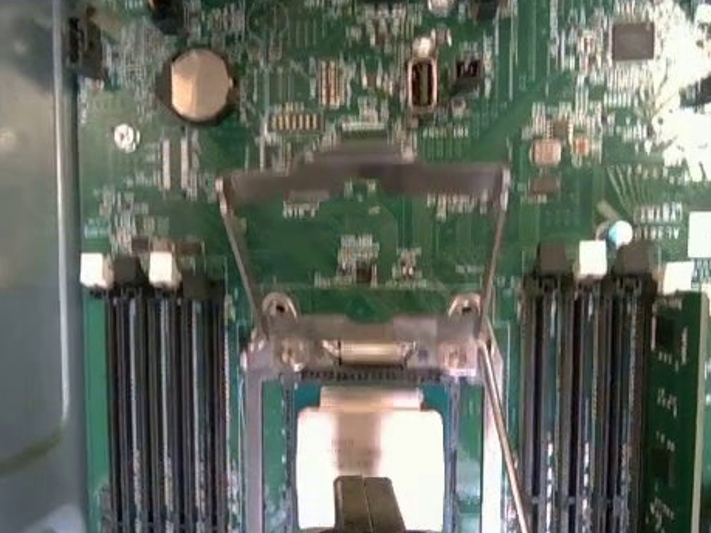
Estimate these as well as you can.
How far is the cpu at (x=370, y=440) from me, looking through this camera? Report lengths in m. Approximately 0.175 m.
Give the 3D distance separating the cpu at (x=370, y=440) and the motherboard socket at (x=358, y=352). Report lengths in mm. Approximately 26 mm.
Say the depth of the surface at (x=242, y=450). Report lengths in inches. Approximately 7.3 in.
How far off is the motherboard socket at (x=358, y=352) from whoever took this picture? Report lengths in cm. Approximately 17.7 cm.
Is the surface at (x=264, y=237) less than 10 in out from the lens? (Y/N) Y.
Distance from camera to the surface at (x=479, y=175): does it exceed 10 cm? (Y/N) Y.
